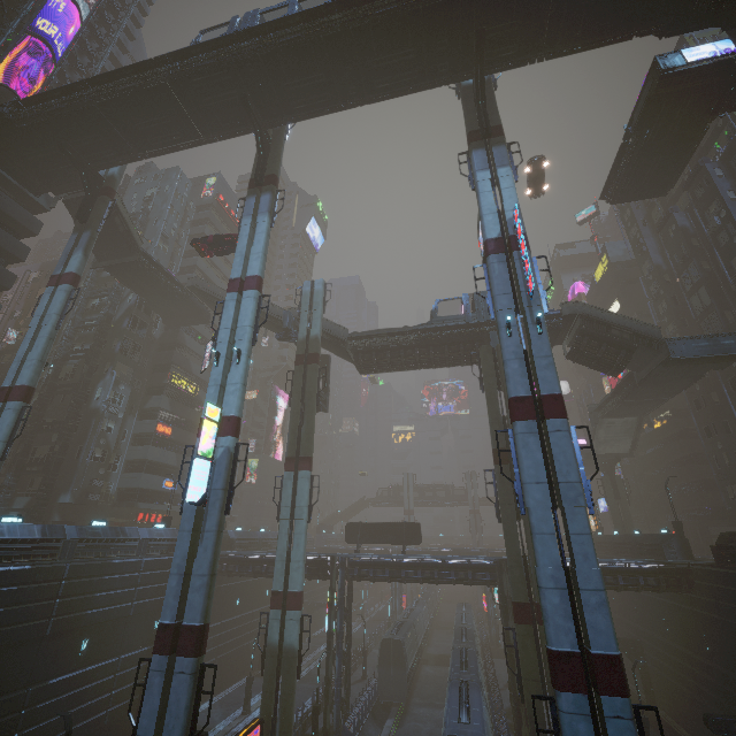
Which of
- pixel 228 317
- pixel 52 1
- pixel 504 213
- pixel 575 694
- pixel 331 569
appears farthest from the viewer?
pixel 52 1

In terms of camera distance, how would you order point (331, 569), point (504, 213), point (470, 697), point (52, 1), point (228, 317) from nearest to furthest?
point (504, 213)
point (228, 317)
point (470, 697)
point (331, 569)
point (52, 1)

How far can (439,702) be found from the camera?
36.2 meters

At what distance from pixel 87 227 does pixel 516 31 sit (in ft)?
109

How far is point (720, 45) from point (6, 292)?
7570 centimetres

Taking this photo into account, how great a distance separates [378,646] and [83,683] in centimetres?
3810

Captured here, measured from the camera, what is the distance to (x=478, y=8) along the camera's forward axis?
69.3 feet

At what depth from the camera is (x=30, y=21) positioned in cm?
3162

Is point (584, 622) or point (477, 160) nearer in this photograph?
point (584, 622)

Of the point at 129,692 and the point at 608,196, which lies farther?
the point at 608,196

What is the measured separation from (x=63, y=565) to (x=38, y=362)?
12906mm

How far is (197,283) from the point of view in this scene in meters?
41.5

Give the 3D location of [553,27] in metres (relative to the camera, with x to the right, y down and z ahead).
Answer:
(11.02, -20.24, 21.84)

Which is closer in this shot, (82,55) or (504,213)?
(504,213)

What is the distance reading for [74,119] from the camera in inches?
1061

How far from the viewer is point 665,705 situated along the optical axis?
32000 mm

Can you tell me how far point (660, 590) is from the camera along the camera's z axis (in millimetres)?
26359

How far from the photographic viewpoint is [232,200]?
62.7m

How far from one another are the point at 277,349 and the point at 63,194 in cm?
4510

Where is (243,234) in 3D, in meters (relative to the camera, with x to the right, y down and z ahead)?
(-8.35, -8.97, 24.62)

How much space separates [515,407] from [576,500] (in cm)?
412

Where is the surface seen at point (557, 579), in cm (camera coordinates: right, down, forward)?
(673, 751, 1309)

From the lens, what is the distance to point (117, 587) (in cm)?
2552
